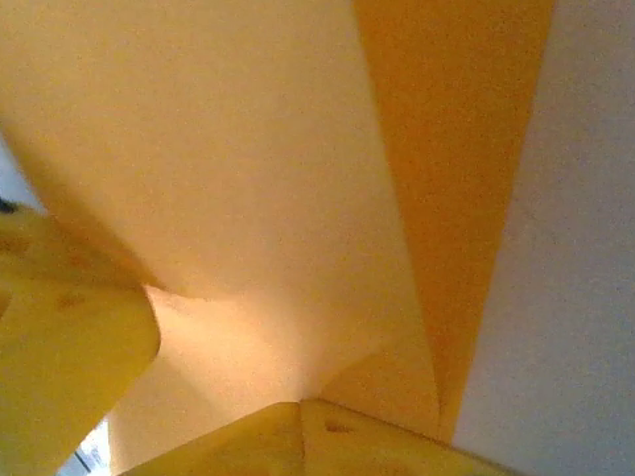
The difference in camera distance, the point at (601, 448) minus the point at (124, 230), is -5.6 cm.
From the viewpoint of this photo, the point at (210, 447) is 7.2 cm away.
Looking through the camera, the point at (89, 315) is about 8.6 cm away.
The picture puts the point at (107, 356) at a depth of 9.1 cm.
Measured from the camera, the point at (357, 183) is 6.8 cm away.
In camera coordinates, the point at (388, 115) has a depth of 6.2 cm.
